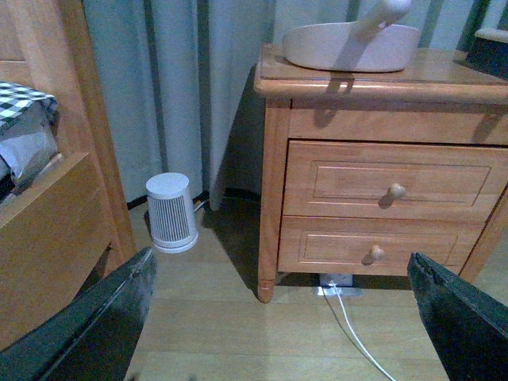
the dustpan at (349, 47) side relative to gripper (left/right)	right
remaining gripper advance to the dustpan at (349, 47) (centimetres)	42
